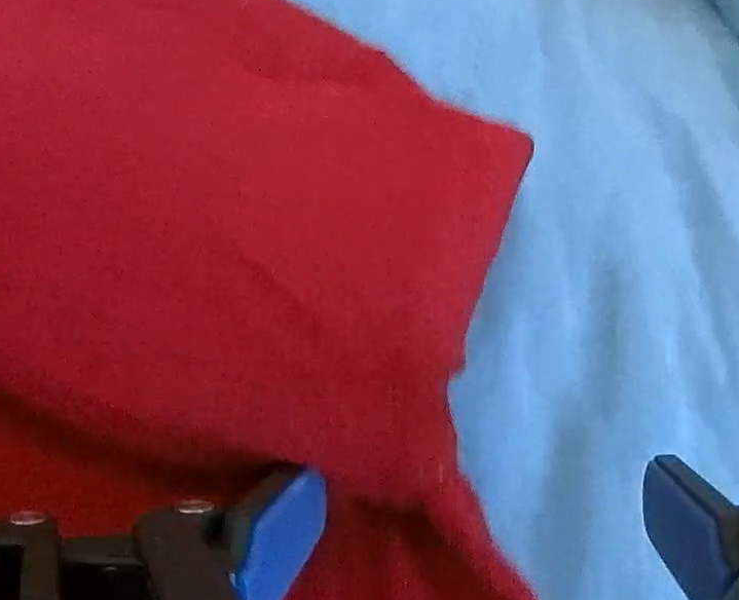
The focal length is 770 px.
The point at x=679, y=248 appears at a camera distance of 29 cm.
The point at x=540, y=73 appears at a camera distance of 36 cm.
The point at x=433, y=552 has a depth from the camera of 14 cm.
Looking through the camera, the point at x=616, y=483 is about 18 cm away.
